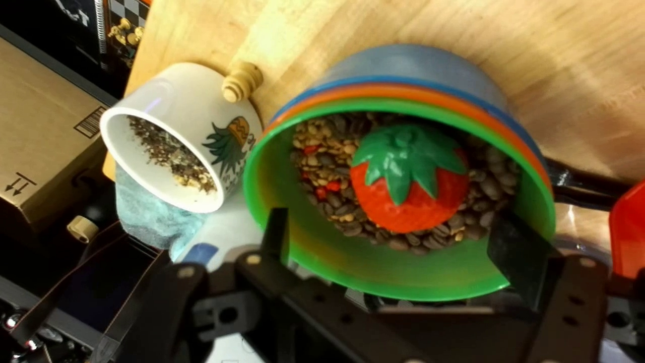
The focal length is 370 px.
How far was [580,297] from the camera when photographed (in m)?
0.091

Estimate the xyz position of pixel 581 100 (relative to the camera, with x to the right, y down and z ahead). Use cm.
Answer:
(10.5, -3.3, 14.9)

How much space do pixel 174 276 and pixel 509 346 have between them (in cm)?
8.5

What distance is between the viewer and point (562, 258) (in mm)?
121

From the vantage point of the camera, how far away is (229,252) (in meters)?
0.218

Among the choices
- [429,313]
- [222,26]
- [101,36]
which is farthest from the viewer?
[101,36]

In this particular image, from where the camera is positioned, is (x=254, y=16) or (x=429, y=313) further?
(x=254, y=16)

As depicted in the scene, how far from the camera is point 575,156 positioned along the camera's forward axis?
0.167m

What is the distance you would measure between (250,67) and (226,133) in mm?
39

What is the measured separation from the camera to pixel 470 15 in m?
0.144

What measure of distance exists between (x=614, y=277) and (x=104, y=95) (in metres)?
0.948

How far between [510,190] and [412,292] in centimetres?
6.7

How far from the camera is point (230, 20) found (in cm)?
19.2

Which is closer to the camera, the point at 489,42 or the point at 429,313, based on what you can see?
the point at 429,313

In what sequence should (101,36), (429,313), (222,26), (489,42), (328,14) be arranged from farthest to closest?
(101,36) > (222,26) > (328,14) > (489,42) > (429,313)

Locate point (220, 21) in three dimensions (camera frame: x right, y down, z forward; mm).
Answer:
(-54, -85, 195)

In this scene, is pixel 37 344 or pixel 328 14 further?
pixel 37 344

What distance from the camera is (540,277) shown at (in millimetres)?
125

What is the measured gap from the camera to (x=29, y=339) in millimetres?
572

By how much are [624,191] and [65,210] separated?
3.066 ft

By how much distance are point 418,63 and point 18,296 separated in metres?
0.731

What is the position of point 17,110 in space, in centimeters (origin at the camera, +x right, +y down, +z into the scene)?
(-60.0, -14.0, 72.7)

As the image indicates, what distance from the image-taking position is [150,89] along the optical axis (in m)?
0.203
